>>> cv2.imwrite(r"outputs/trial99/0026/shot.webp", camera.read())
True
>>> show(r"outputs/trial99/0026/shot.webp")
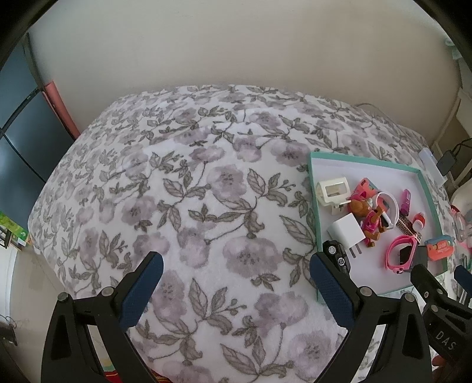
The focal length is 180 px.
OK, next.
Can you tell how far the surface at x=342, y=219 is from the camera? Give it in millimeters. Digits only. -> 212
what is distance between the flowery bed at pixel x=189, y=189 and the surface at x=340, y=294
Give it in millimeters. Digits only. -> 272
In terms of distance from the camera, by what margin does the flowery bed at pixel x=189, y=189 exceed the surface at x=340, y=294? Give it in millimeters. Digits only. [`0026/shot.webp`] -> 231
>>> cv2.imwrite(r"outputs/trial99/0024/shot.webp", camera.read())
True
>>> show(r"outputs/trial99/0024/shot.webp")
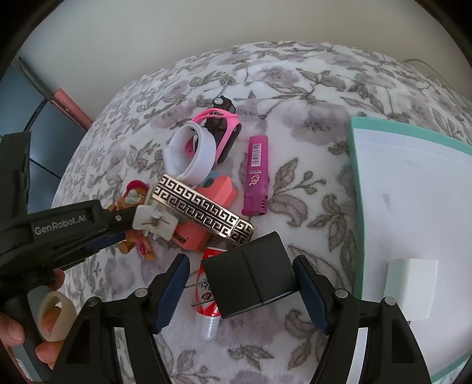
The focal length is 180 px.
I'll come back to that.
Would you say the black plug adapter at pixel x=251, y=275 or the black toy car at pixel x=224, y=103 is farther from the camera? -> black toy car
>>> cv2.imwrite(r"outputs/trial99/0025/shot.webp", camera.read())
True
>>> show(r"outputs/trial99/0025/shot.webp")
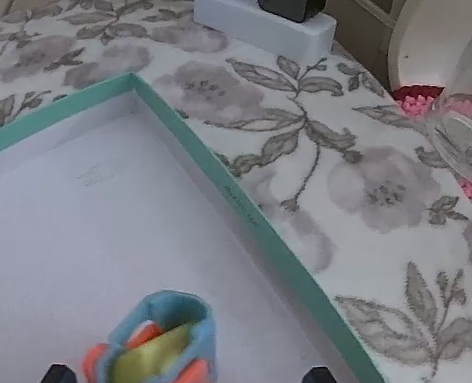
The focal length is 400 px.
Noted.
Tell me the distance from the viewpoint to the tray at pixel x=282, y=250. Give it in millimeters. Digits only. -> 164
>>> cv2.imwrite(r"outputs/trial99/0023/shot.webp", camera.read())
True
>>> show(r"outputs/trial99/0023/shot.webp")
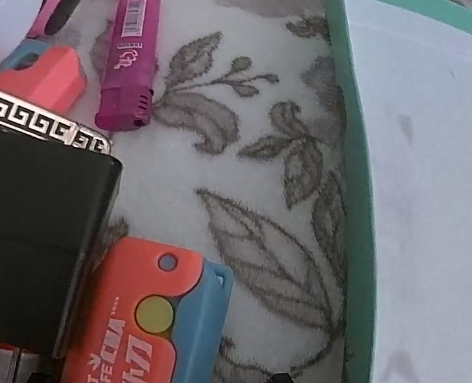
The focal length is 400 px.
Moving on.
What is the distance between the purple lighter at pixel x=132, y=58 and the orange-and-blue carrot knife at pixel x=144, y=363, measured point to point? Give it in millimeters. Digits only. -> 112
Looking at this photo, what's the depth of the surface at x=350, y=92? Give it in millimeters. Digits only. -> 136
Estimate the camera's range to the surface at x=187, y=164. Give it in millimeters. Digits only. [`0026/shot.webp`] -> 326
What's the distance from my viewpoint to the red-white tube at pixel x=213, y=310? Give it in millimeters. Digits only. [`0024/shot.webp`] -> 116
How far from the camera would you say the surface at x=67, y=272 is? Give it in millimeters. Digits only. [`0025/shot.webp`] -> 176
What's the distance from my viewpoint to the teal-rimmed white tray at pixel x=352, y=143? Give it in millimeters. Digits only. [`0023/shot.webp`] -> 134
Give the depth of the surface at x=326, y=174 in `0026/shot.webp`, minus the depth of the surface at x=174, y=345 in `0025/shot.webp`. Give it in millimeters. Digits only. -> 188
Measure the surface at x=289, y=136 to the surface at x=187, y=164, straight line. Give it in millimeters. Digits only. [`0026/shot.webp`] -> 211
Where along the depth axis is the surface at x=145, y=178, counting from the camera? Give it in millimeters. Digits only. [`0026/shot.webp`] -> 322
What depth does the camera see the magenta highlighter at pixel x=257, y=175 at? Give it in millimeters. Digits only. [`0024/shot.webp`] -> 151
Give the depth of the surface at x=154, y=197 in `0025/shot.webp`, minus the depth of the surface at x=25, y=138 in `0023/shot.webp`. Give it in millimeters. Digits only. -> 121
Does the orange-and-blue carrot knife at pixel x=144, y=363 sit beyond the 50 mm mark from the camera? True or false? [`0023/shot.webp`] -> True
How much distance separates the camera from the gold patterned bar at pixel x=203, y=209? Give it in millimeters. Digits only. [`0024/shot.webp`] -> 128
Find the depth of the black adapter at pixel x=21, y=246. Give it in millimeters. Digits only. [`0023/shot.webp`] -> 80
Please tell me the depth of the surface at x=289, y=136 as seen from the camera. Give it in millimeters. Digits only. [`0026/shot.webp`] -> 342
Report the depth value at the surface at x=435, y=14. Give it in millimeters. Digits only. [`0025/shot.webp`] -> 254
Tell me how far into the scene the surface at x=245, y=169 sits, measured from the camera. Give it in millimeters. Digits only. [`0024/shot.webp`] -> 170
